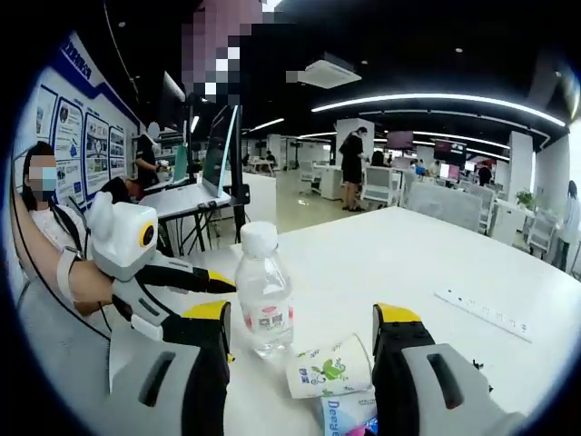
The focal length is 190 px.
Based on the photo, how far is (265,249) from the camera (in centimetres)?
15.9

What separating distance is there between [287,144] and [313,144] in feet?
2.367

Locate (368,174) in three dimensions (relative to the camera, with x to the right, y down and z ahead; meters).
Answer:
(1.051, -0.710, 2.768)

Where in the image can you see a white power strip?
(481,313)

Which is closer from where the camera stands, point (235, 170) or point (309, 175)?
point (235, 170)

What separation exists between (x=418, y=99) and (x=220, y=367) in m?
5.228

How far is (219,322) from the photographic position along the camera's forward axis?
0.080m

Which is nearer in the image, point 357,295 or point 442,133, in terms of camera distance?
point 357,295

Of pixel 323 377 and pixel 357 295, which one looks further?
pixel 357 295

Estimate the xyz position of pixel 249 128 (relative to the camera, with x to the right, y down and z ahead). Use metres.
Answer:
(-1.342, -2.449, 4.539)

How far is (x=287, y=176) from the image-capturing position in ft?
16.015

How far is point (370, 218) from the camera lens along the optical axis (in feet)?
2.509

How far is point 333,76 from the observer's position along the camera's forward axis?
2537 millimetres

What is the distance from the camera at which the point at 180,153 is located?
3.439 ft

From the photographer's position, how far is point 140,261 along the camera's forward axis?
14.1cm

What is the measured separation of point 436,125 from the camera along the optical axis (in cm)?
391.4

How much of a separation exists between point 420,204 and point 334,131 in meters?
5.120

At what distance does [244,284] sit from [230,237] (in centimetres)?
216.9
